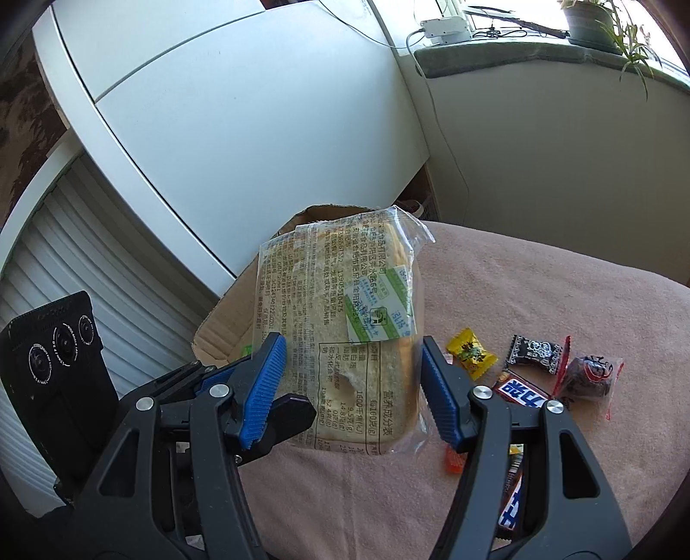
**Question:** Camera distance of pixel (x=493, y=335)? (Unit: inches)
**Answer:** around 8.1 in

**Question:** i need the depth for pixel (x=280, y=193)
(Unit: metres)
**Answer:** around 0.402 m

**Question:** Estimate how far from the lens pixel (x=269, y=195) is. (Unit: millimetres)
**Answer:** around 389 mm

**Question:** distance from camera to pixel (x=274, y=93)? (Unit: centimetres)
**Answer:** around 33.9 cm

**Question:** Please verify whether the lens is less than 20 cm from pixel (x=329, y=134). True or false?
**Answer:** false

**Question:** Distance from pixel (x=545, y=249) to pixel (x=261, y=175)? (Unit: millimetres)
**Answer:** around 392 mm

